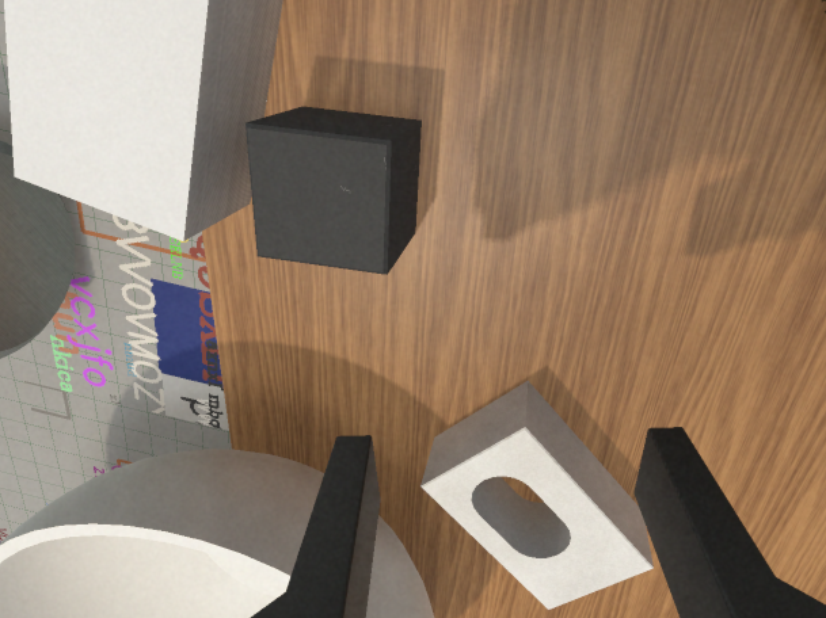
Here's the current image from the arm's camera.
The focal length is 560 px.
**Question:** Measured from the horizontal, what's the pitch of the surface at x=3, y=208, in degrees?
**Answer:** 90°.

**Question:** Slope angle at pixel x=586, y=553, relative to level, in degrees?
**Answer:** 0°.

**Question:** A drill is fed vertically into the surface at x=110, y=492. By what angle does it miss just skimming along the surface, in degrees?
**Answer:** 6°.

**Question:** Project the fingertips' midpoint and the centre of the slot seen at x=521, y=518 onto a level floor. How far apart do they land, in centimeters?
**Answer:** 7.2 centimetres.

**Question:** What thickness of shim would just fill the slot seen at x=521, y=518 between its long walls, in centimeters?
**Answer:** 2.2 centimetres.

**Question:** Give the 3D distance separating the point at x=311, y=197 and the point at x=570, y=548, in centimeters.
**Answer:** 14.2 centimetres.

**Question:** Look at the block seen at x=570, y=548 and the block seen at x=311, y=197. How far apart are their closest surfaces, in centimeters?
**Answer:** 6.4 centimetres.

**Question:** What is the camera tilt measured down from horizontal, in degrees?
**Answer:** 62°.

